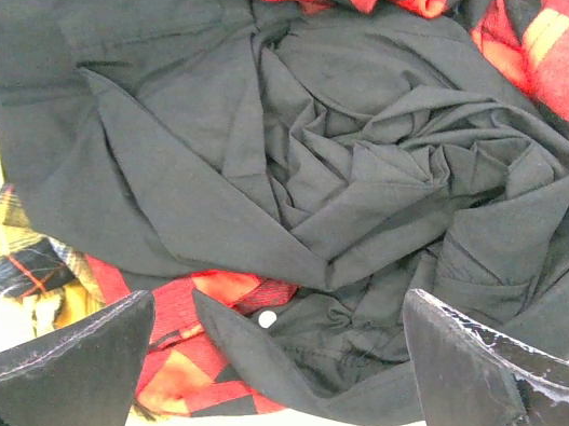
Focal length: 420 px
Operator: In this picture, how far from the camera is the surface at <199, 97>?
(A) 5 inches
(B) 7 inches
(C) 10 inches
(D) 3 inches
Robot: (C) 10 inches
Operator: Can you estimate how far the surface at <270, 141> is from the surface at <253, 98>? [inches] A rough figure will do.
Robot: 1 inch.
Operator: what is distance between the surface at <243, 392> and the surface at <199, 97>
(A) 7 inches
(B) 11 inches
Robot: (A) 7 inches
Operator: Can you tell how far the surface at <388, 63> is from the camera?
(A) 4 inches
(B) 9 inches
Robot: (B) 9 inches
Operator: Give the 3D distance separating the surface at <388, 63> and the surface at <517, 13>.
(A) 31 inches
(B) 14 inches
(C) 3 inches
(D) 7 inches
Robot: (C) 3 inches
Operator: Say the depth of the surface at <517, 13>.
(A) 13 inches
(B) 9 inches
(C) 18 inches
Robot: (B) 9 inches
